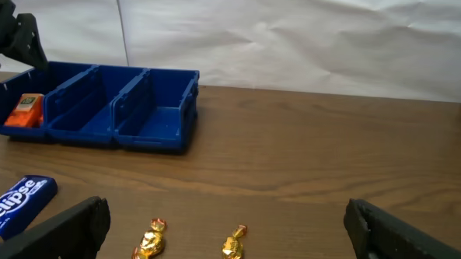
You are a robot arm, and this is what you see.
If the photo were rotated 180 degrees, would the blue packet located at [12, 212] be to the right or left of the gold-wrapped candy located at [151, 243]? right
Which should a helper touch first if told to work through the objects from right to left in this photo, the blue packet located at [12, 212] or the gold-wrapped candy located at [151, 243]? the gold-wrapped candy
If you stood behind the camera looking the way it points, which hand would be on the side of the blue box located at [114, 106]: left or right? left
